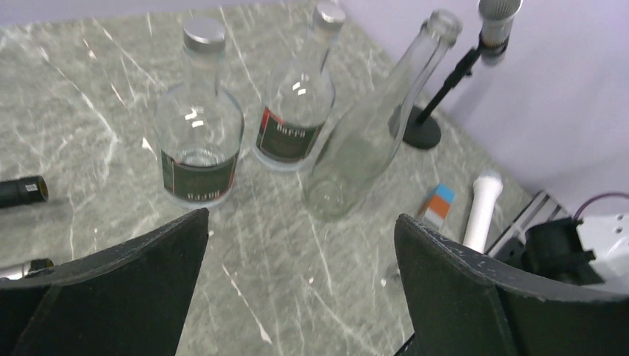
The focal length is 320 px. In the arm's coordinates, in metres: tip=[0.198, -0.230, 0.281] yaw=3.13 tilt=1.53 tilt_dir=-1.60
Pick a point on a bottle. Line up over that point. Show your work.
Bottle: pixel (297, 99)
Going straight down, the gripper lands at: (228, 332)
Error right in the picture ≈ 0.025 m
Error up in the picture ≈ 0.234 m
Picture right, in the arm's axes = (cos(yaw), sin(yaw)) = (cos(3.13), sin(3.13)) = (-1.000, 0.012)
Picture up, in the arm's axes = (-sin(yaw), cos(yaw)) = (-0.012, -1.000)
Move = error right × picture right + error up × picture up = 0.025 × (-1.000, 0.012) + 0.234 × (-0.012, -1.000) = (-0.028, -0.234) m
New position = tip + move = (0.198, -0.230) + (-0.028, -0.234) = (0.170, -0.464) m
Distance to move = √((-0.028)² + (-0.234)²) = 0.236 m
Already lined up (within 0.02 m)? 0.236 ≥ 0.02, so no
